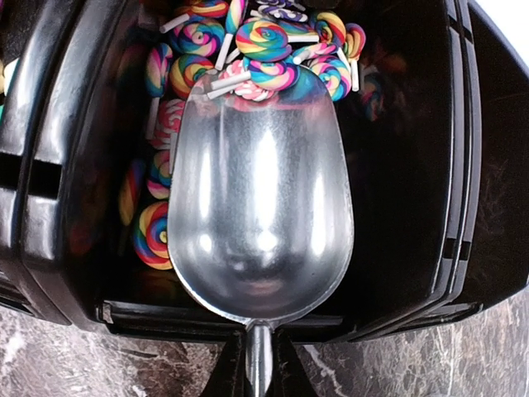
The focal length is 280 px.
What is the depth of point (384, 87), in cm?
11.1
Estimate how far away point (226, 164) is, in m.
0.096
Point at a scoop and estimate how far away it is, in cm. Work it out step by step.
Location: (259, 219)
Endpoints: (168, 240), (353, 227)
Span in pixels = √((353 − 168)² + (240 − 227)²) = 185 px
Physical span ≈ 5.9 cm
Distance = focal length × physical span ÷ span in pixels = 280 × 5.9 ÷ 185 = 8.9 cm
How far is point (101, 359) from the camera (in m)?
0.101
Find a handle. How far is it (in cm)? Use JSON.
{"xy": [259, 356], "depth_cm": 7.5}
